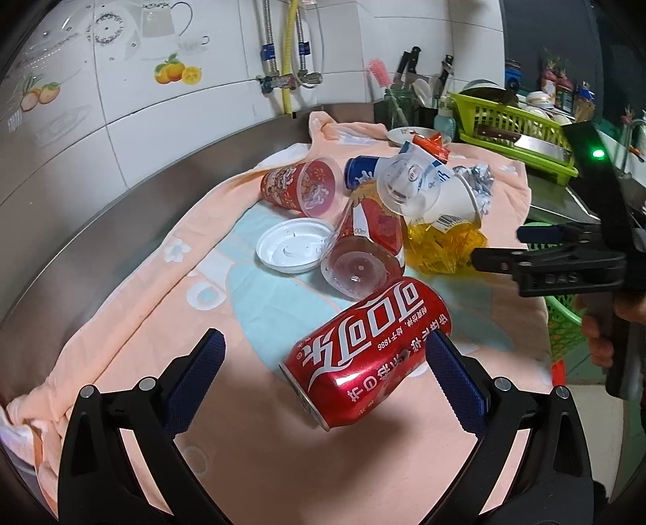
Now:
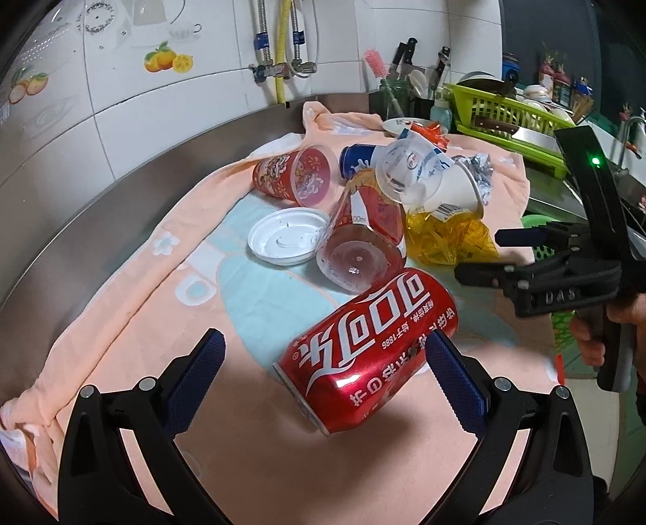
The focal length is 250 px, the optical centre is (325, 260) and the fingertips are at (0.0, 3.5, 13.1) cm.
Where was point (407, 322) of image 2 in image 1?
[401, 327]
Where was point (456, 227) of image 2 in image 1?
[456, 237]
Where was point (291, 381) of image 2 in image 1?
[295, 379]
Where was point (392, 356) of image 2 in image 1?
[386, 357]
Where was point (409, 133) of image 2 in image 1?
[410, 146]
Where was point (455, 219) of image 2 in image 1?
[455, 230]
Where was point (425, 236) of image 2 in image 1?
[426, 246]
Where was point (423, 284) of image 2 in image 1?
[417, 292]
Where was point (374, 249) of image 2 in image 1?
[374, 259]
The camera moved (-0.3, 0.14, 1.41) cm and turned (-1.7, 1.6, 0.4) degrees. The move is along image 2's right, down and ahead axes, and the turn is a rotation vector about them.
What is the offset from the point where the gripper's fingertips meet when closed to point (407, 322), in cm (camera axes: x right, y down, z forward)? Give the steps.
Same point in image 1: (401, 327)
Lens distortion: small
Without the rotation = (401, 327) rotated by (1.7, -1.6, -0.4) degrees = (393, 318)
Disparity in x = 393 − 407 = -14 px
Pixels from centre = 393 − 325 = 68 px
Depth = (focal length × move right − pixels from centre × move ahead) ÷ disparity = (250 × (-0.3) − 68 × 1.41) ÷ (-14) = (-75 − 95.88) ÷ (-14) = -170.88 ÷ (-14) = 12.2 cm
Right of the camera ≈ 4.3 cm
Down from the camera ≈ 3.2 cm
Offset = (right, down, depth) − fingertips = (4.3, 3.2, 12.2) − (0.0, 3.5, 13.1) = (4.3, -0.3, -0.9) cm
Between the fingers? maybe
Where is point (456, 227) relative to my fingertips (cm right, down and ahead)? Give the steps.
Same point in image 1: (456, 237)
Lens distortion: too large to triangulate
Depth ≈ 21.1 cm
Right of the camera ≈ 12.4 cm
Down from the camera ≈ -3.1 cm
Offset = (right, down, depth) − fingertips = (12.4, -3.1, 21.1) − (0.0, 3.5, 13.1) = (12.4, -6.6, 8.0) cm
Between the fingers? no
